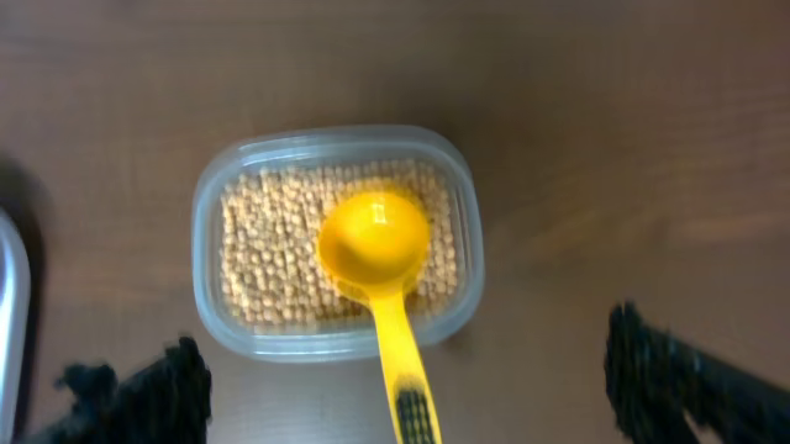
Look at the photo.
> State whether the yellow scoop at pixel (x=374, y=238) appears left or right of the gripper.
Left
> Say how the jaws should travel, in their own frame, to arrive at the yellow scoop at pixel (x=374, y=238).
Left: 0.4 inches / down: 1.5 inches / forward: 5.5 inches
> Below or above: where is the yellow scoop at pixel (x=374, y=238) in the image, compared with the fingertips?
Above
